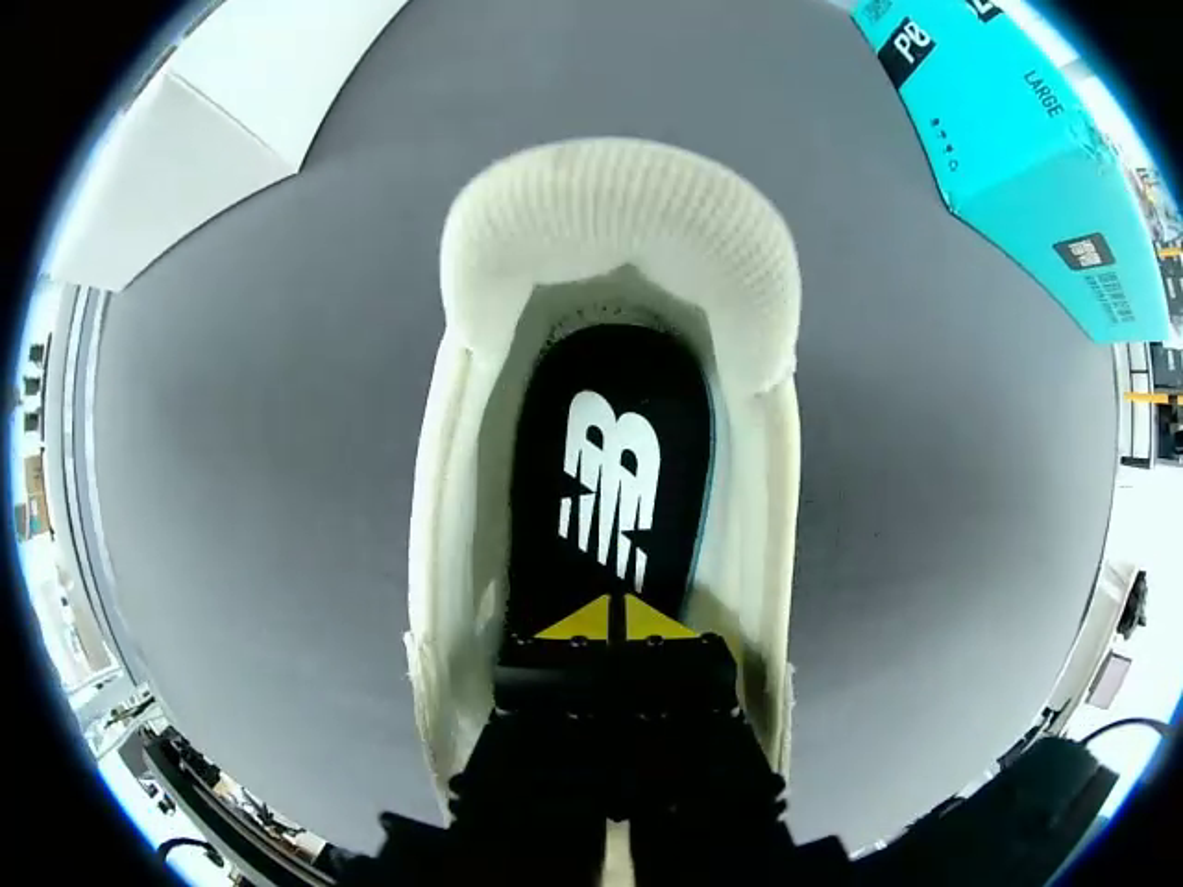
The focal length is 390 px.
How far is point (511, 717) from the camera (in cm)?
6.1
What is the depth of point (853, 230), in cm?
14.7
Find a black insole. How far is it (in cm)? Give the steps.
Pixel: (614, 425)
Opposite edges: (512, 478), (704, 486)
Size in pixels = √((704 - 512)² + (486 - 478)²) = 192 px
True size ≈ 6.1 cm
Distance = focal length × true size / size in pixels = 390 × 6.1 / 192 = 12.4 cm
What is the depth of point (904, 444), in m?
0.159
